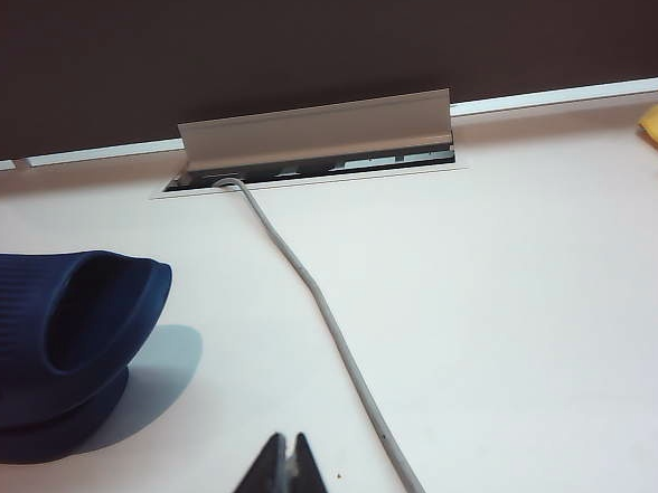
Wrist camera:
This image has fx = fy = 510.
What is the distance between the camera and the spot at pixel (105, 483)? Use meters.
0.318 meters

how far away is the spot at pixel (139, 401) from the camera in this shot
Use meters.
0.369 meters

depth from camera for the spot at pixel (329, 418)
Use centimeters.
32.4 centimeters

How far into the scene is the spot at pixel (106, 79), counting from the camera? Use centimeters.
71.4 centimeters

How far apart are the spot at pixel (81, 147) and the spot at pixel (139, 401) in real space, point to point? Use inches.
21.9 inches

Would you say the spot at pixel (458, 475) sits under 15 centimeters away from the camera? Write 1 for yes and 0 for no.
0

